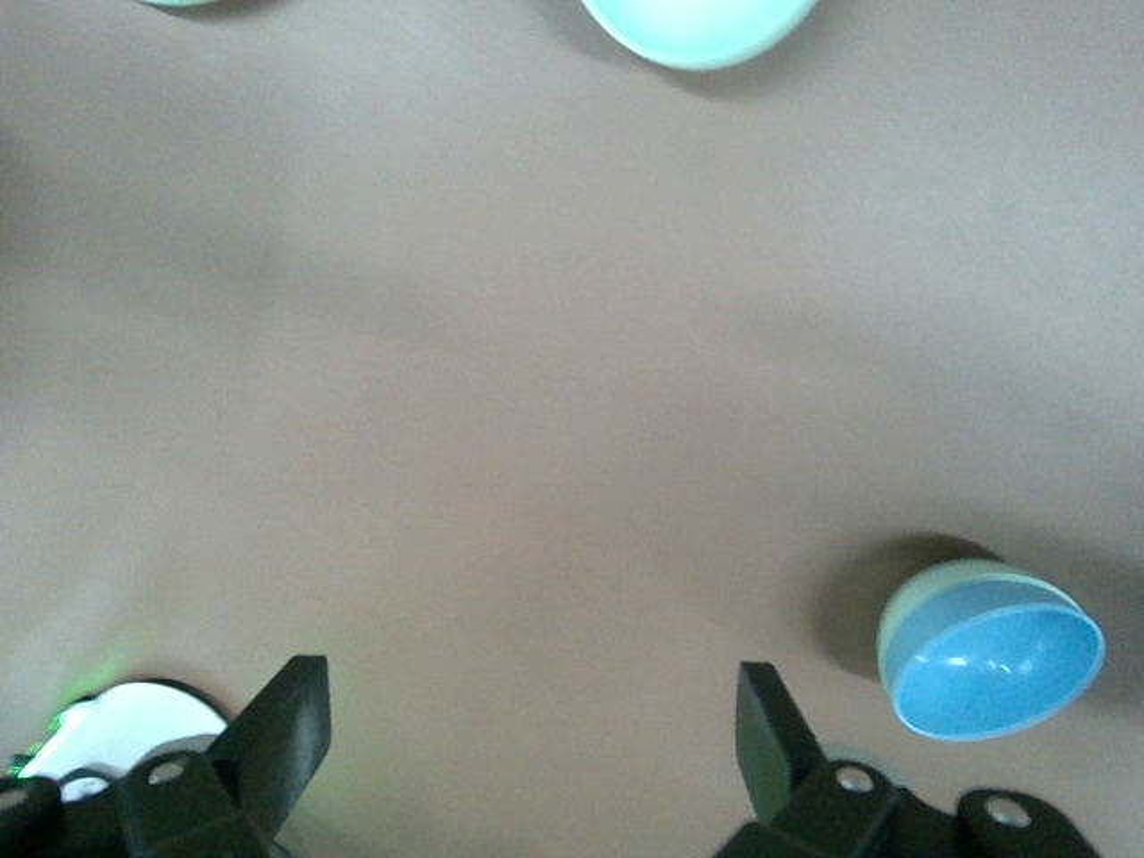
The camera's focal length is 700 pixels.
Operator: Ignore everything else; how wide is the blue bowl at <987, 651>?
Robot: 5.4 inches
